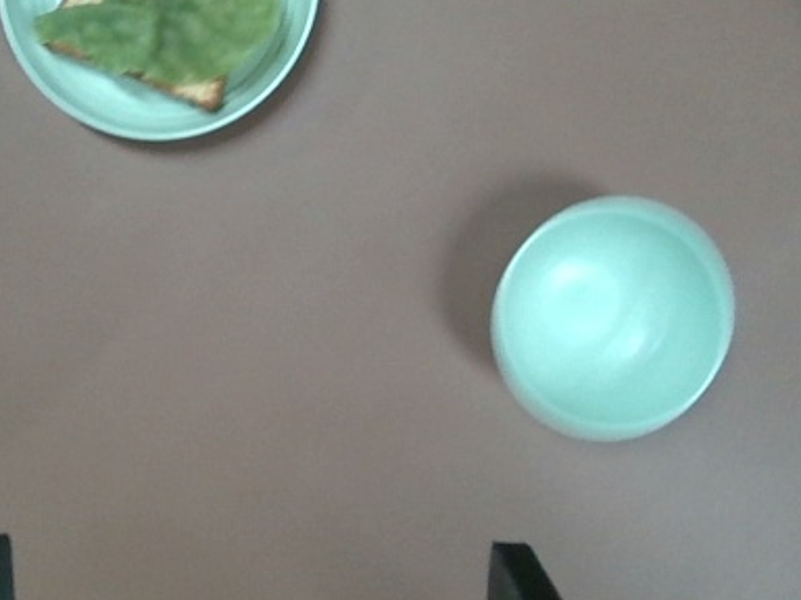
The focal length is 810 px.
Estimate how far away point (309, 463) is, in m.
0.527
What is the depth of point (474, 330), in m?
0.520
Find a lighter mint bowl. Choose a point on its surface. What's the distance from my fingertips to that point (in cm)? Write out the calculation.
Where the fingertips would meet: pixel (251, 585), depth ~ 16.4 cm
Lighter mint bowl: pixel (614, 313), depth ~ 50.6 cm
Ahead = object depth - fingertip depth = 50.6 - 16.4 = 34.2 cm
Right of the fingertips ~ 20.6 cm
Down from the fingertips ~ -4.1 cm
Total distance = sqrt(ahead**2 + right**2 + down**2) = sqrt(34.2**2 + 20.6**2 + (-4.1)**2) = 40.1 cm
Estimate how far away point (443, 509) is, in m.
0.526
